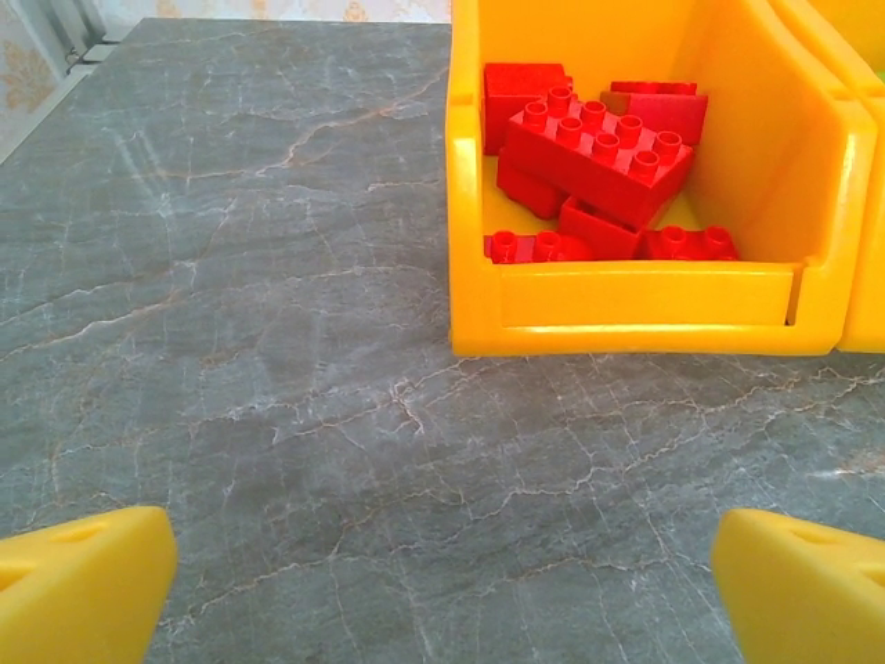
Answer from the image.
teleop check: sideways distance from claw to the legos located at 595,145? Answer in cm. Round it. 6 cm right or so.
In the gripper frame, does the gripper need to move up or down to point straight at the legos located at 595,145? It's up in the gripper's frame.
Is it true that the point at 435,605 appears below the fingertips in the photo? Yep.
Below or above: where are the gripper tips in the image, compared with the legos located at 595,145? In the image, the gripper tips are below the legos located at 595,145.
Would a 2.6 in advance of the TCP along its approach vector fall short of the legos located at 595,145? Yep.
